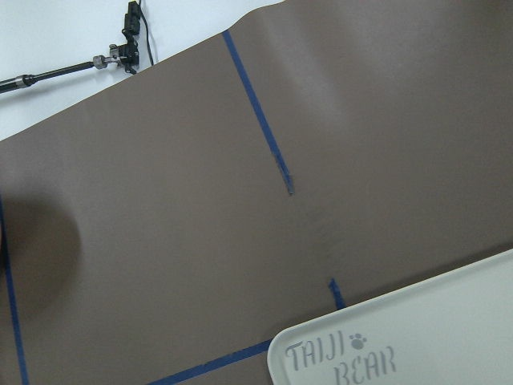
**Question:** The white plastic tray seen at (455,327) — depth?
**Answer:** The range from the camera to the white plastic tray seen at (455,327) is 14.3 inches.

